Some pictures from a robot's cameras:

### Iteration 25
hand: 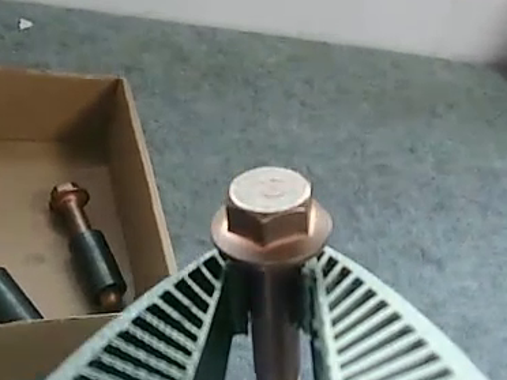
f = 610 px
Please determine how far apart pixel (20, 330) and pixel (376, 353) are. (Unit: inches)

6.7


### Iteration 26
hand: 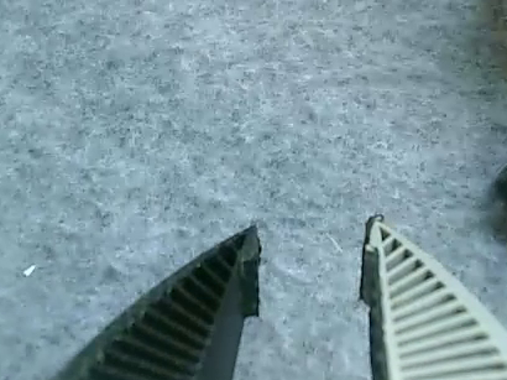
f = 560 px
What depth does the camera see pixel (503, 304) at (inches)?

5.6

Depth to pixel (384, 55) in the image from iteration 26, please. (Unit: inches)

6.1


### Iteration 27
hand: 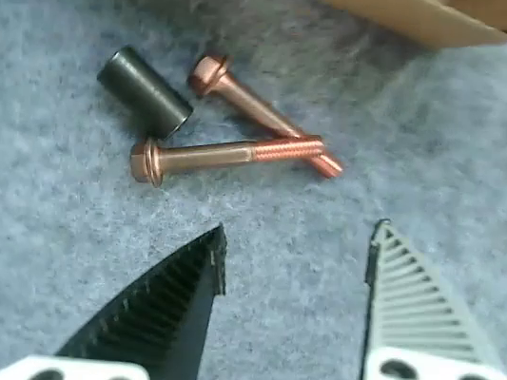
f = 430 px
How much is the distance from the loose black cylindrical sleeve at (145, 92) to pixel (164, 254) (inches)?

2.8

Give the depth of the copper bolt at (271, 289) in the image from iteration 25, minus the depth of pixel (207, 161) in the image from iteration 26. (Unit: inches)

-1.4


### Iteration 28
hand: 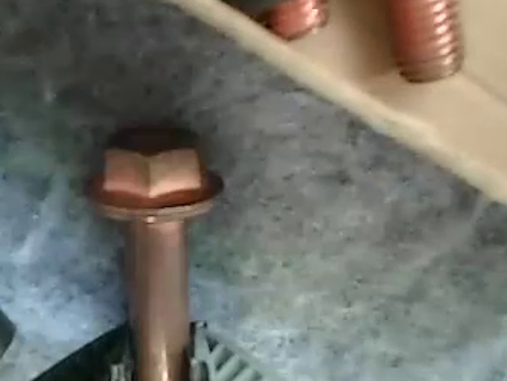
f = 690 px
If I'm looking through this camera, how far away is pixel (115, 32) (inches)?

4.0

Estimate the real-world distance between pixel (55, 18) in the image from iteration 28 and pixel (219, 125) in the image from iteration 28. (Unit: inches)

1.2

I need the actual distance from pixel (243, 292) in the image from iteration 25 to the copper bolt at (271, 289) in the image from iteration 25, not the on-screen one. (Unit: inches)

0.3

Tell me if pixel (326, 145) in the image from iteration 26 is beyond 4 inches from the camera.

Yes

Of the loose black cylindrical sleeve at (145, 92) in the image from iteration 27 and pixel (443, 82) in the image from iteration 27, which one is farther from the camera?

pixel (443, 82) in the image from iteration 27

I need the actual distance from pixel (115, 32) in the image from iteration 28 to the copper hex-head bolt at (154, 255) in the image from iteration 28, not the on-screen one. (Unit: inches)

1.3

